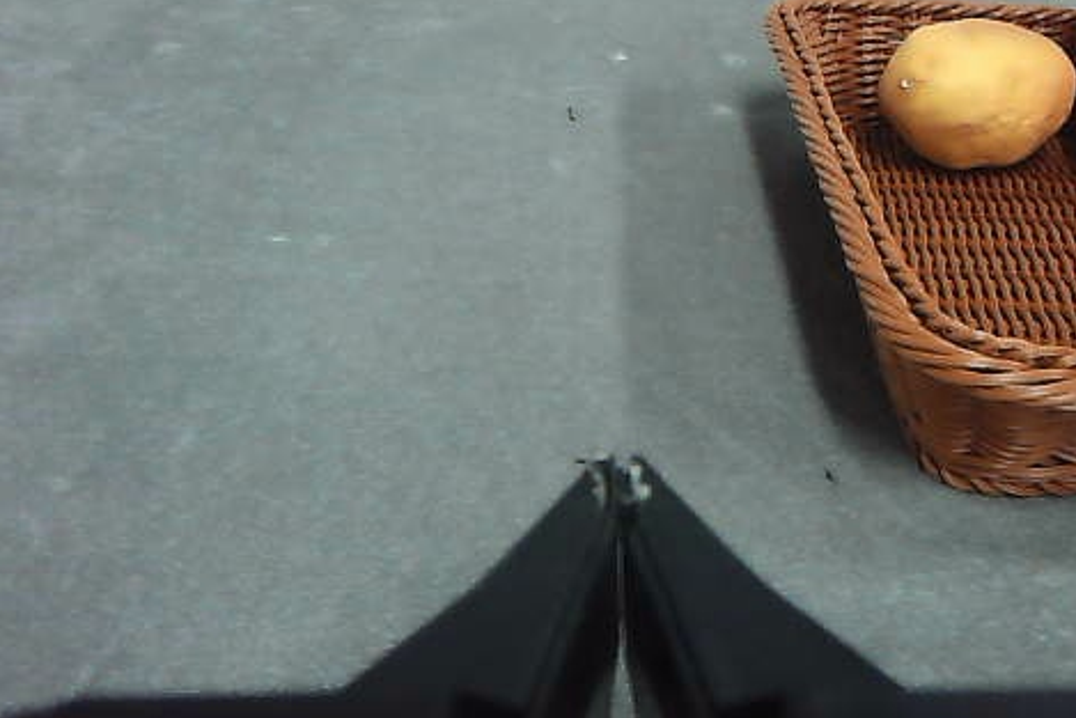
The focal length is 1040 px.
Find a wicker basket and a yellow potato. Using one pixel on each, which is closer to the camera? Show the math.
Wicker basket: at (1058, 359), depth: about 24.8 cm
Yellow potato: at (973, 90), depth: about 41.2 cm
Compare the depths: 24.8 < 41.2
Answer: wicker basket
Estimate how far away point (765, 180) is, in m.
0.46
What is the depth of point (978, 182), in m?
0.44
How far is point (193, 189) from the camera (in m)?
0.41
